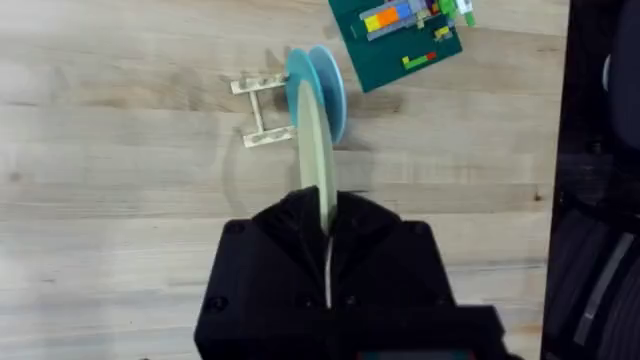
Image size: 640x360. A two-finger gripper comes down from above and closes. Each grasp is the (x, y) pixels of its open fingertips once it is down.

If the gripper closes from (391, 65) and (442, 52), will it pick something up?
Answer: Yes

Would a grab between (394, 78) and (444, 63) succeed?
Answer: No

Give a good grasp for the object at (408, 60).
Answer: [[412, 83], [422, 39]]

